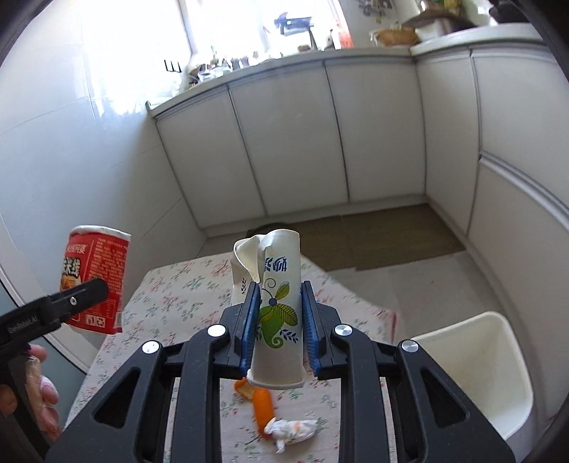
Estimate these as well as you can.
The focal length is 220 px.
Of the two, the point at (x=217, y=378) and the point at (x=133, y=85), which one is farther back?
point at (x=133, y=85)
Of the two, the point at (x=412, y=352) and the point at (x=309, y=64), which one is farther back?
point at (x=309, y=64)
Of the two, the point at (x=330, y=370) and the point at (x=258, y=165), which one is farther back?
point at (x=258, y=165)
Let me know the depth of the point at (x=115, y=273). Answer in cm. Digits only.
13.8
